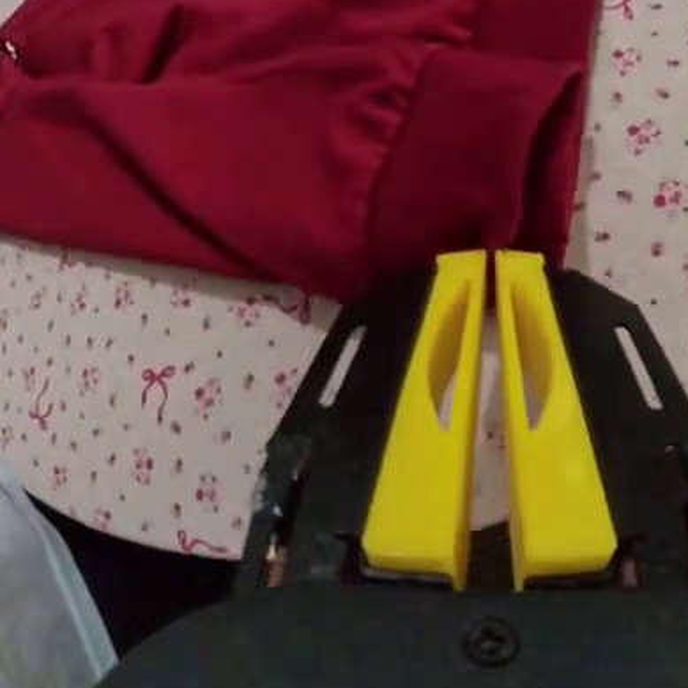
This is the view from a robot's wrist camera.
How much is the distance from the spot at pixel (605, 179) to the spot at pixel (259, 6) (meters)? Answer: 0.262 m
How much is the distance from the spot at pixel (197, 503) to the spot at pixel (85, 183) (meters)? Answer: 0.228 m
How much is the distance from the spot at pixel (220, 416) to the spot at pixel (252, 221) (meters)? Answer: 0.100 m
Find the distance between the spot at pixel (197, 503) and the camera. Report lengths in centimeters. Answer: The camera is 26.0 cm from the spot at pixel (197, 503).
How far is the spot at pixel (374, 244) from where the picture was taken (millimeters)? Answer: Roughly 216 mm from the viewpoint.
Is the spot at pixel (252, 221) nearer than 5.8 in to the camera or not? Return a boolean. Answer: False
